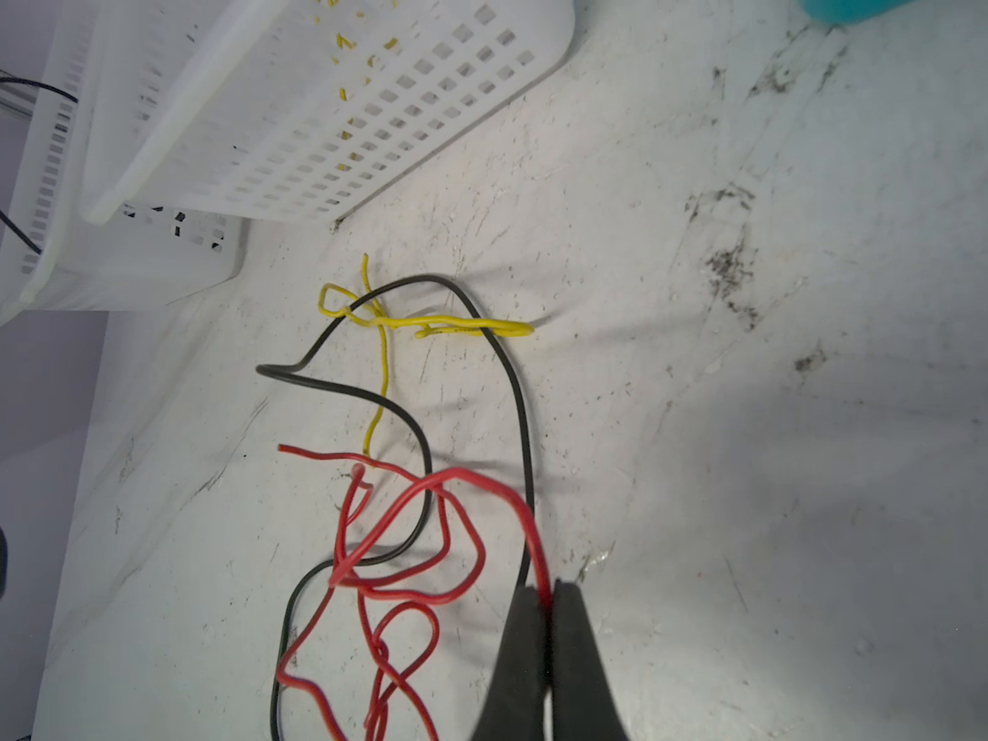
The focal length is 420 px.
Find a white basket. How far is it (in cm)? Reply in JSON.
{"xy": [230, 129], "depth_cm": 16.5}
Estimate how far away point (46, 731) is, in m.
0.433
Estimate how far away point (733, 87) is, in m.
0.147
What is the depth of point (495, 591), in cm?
16.7
